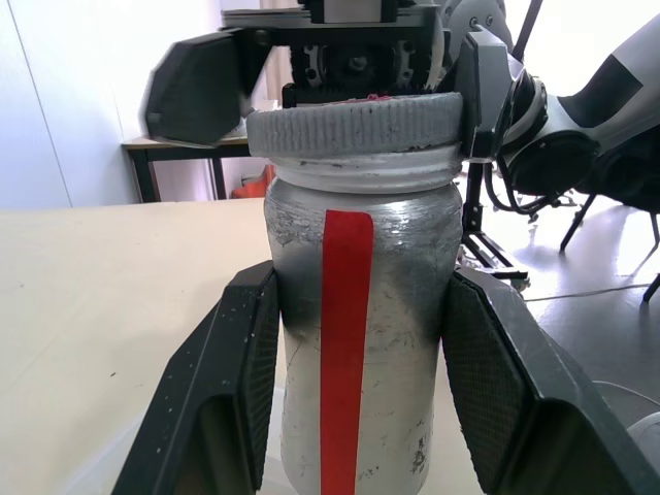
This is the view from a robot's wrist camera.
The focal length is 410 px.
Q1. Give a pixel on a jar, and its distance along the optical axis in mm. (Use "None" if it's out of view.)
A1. (361, 339), 82 millimeters

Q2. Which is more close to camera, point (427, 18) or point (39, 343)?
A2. point (427, 18)

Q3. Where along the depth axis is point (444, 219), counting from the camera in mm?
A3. 79

